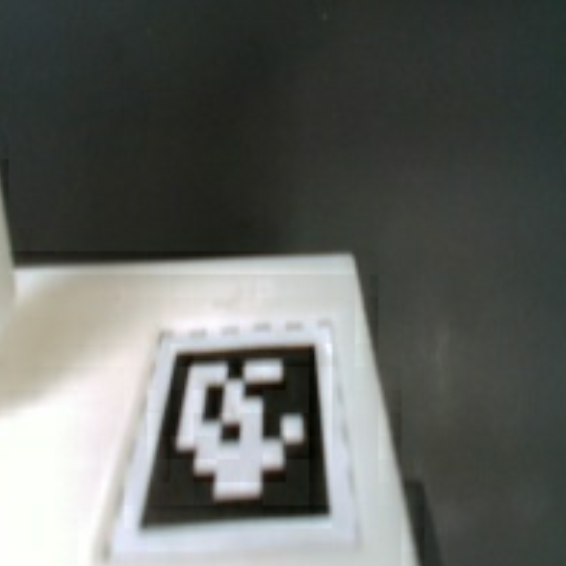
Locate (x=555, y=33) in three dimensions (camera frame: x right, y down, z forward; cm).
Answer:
(7.3, -3.8, 12.1)

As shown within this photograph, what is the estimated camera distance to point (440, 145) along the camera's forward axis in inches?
5.03

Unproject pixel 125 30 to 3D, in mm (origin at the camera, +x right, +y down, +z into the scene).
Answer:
(-41, -37, 120)

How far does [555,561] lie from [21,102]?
0.192m

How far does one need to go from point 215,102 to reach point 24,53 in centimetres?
5.0

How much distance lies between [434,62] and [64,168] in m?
0.103

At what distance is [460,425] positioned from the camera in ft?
0.491

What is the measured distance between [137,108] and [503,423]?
0.126m

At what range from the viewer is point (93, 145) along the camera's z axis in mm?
127

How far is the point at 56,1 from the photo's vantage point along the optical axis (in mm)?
118

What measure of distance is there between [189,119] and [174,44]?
0.012 metres

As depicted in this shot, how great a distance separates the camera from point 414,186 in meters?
0.130

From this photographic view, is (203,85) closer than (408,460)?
Yes

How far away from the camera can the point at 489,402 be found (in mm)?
148

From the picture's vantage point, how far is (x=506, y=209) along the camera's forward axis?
132 millimetres

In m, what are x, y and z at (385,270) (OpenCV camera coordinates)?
(0.031, -0.002, 0.136)

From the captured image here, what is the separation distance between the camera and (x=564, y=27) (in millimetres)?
120

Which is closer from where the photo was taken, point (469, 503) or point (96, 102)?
point (96, 102)

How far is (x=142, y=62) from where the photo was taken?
0.400 feet

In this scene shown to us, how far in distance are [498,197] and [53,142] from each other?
0.413 feet

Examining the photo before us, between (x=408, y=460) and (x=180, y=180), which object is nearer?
(x=180, y=180)
